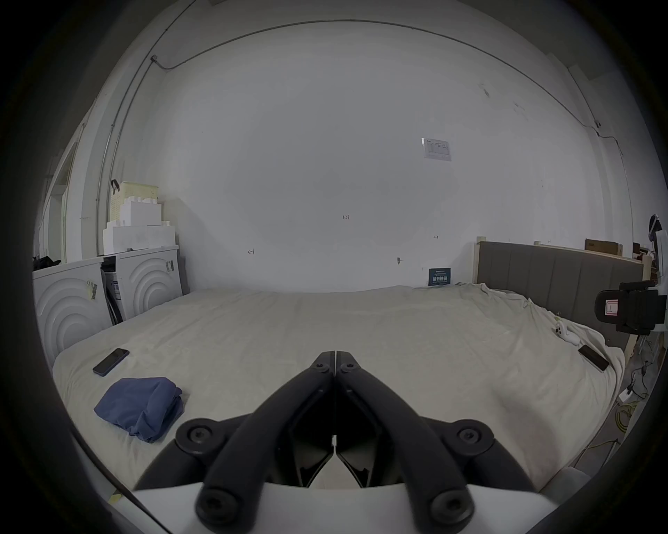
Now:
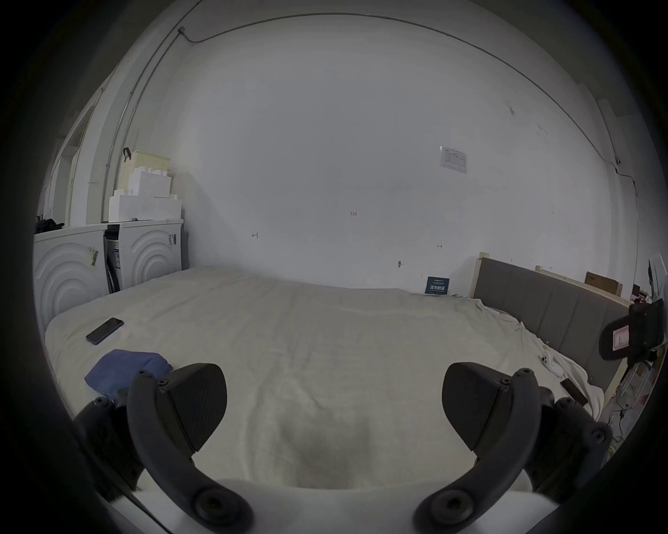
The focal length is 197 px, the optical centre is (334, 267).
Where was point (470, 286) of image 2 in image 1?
[472, 272]
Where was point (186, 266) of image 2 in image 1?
[187, 291]
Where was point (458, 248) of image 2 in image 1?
[454, 236]
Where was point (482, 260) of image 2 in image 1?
[480, 244]
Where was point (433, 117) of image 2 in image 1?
[410, 111]
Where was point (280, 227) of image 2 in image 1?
[275, 241]
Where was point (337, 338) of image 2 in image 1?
[345, 341]
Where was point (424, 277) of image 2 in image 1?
[425, 270]
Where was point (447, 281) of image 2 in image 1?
[448, 270]
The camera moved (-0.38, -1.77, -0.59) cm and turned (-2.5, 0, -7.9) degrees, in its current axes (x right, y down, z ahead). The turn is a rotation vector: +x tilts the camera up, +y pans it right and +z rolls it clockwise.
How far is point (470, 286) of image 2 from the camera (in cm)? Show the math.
Same point in image 1: (472, 272)
Lens distortion: too large to triangulate
Depth by eye ≈ 124.8 cm
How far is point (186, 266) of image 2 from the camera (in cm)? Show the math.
Same point in image 1: (187, 291)
Lens distortion: too large to triangulate
Depth by eye ≈ 132.8 cm
